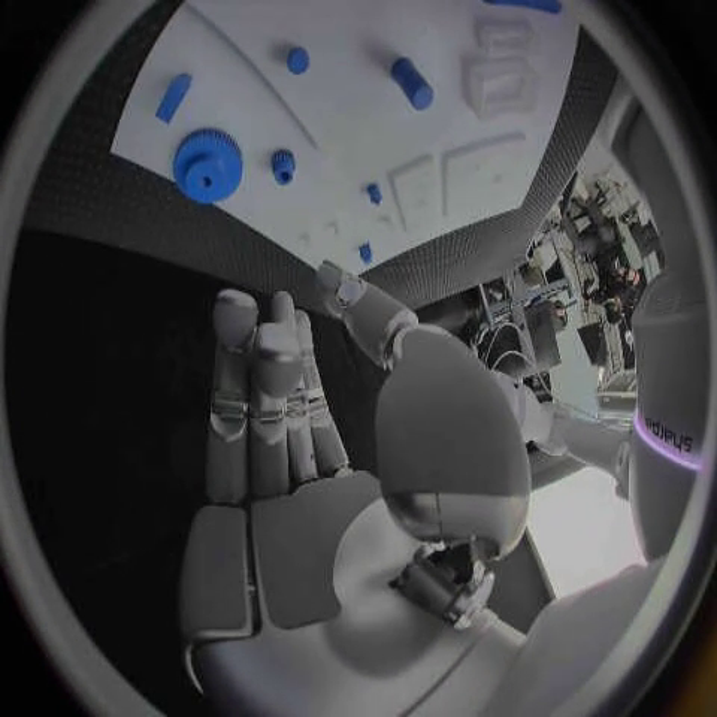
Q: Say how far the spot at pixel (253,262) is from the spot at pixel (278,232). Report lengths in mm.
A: It's about 67 millimeters.
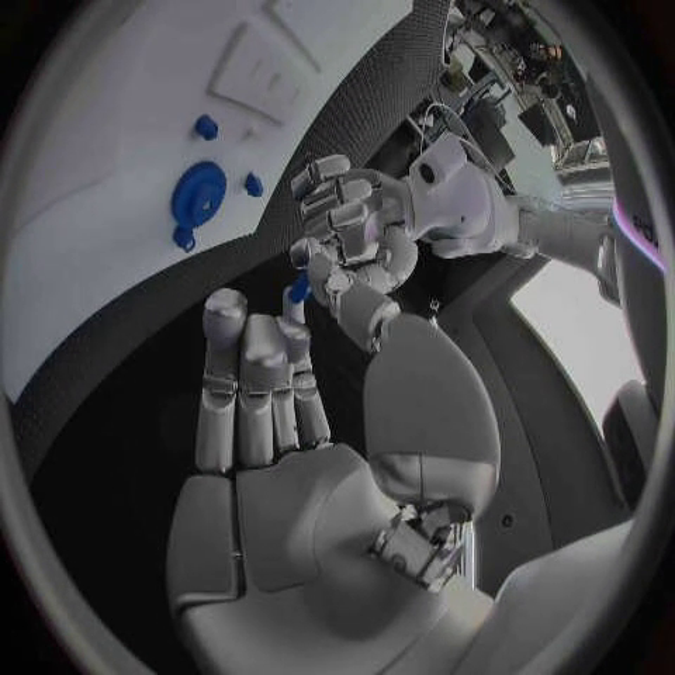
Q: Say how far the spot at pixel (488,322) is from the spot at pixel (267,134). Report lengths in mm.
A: It's about 2661 millimeters.
